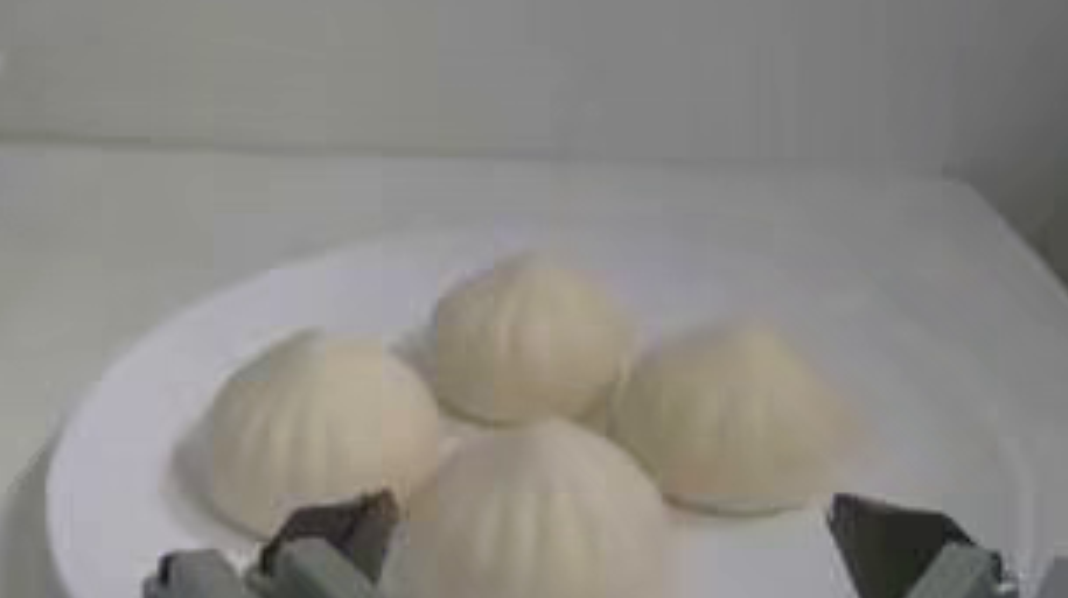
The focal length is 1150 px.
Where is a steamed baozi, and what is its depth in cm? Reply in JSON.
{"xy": [320, 417], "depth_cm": 35.5}
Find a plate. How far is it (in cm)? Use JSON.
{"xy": [754, 564], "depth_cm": 35.8}
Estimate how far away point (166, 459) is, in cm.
37.9
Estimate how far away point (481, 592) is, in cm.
30.4
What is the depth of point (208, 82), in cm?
69.6
